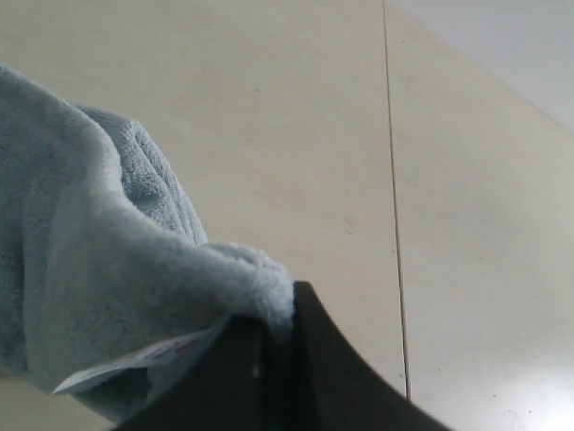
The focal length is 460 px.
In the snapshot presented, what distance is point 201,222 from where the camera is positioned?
14.20 inches

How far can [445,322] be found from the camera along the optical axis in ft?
1.625

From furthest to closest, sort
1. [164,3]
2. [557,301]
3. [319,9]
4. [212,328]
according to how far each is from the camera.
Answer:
[557,301] > [319,9] > [164,3] > [212,328]

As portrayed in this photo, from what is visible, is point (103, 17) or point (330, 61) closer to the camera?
point (103, 17)

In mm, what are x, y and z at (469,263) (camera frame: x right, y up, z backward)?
(215, -56, -557)

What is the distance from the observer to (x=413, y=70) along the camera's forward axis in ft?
2.108

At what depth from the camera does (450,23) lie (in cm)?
70.9

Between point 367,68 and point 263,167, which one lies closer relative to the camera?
point 263,167

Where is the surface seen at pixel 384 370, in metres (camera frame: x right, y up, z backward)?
(0.087, -0.137, -0.424)

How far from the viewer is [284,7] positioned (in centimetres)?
51.9

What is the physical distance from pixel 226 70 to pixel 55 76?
0.153m

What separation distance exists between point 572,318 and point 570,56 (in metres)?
0.412

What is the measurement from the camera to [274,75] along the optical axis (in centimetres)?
46.9

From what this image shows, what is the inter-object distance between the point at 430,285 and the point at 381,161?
145 mm

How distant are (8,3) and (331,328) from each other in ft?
1.178

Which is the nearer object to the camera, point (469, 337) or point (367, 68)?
point (469, 337)

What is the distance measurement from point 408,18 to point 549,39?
0.762ft

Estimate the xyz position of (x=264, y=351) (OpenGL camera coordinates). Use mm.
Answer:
(-4, -26, -91)

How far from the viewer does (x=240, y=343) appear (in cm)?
8.7

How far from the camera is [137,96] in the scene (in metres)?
0.365

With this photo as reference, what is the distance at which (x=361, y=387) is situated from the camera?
75 millimetres

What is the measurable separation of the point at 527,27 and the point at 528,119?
6.69 inches

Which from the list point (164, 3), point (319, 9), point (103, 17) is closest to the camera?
point (103, 17)
